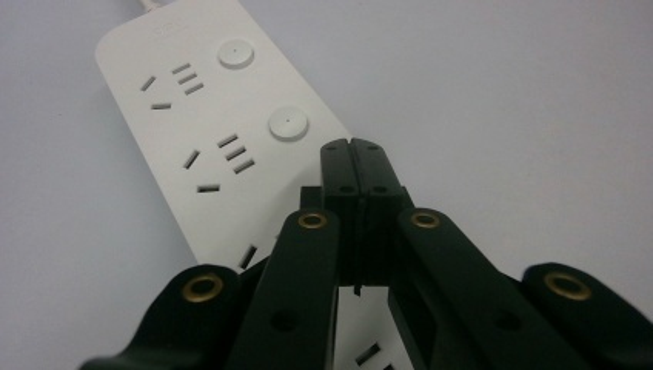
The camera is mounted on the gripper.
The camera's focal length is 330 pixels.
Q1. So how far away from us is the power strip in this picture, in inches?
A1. Looks like 4.9 inches.

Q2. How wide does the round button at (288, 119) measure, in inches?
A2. Somewhere near 0.6 inches.

